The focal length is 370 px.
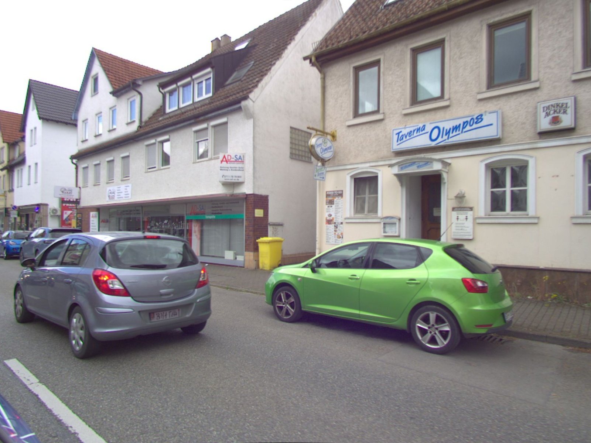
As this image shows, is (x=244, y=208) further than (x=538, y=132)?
Yes

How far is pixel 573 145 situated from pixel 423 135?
2883 mm

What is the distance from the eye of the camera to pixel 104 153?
21126 mm

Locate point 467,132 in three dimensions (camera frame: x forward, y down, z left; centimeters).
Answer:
(820, -191, -379)

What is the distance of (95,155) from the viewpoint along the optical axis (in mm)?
22026

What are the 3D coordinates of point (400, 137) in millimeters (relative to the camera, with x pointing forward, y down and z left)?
(9194, -2018, -2598)

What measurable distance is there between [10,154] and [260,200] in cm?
3684

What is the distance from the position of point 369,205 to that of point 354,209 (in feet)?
1.53

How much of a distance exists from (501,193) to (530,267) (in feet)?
5.32

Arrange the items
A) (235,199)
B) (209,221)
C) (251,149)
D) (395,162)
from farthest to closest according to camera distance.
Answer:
(209,221) > (235,199) > (251,149) > (395,162)

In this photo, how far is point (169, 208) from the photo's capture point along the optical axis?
16425 mm

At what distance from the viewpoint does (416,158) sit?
854 centimetres

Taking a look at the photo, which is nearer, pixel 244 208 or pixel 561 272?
pixel 561 272

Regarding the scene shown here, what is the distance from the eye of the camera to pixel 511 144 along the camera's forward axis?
7713mm

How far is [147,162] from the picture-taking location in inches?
705

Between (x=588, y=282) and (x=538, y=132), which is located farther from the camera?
(x=538, y=132)

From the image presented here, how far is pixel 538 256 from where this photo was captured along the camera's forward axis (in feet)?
24.4

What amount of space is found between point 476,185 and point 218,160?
9191mm

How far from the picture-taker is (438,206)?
33.5 feet

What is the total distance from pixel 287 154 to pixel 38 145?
25187 millimetres

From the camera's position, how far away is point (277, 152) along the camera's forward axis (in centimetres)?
1368

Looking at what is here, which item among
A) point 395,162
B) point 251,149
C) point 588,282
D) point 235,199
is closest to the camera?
point 588,282

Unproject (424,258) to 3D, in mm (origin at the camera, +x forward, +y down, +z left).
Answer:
(4935, 479, -1719)
